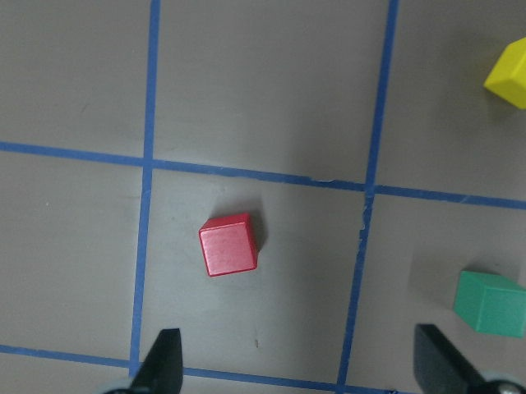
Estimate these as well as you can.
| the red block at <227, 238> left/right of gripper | left |
